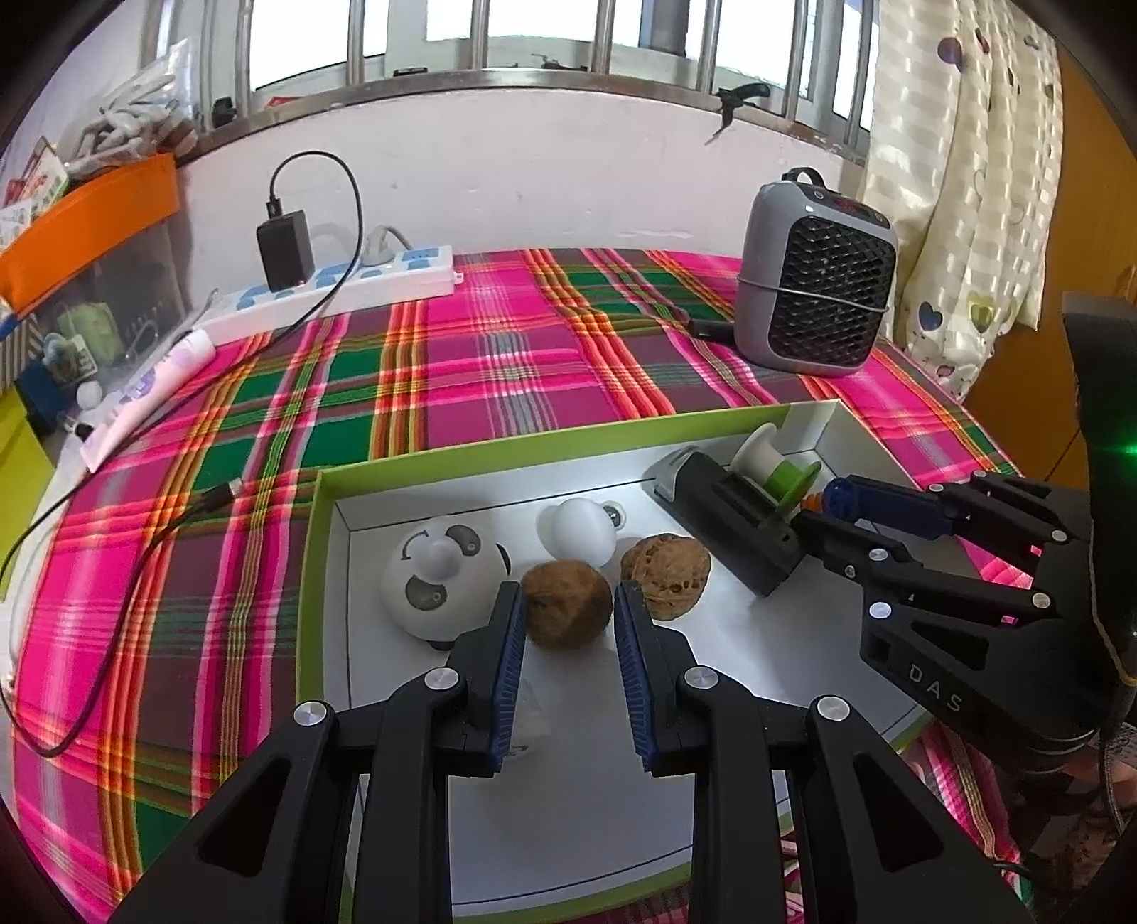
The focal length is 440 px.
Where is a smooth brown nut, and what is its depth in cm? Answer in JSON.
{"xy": [568, 603], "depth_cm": 12.5}
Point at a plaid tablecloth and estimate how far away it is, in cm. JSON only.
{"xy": [498, 355], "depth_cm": 26.3}
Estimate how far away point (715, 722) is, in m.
0.065
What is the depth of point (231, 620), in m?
0.130
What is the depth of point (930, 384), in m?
0.312
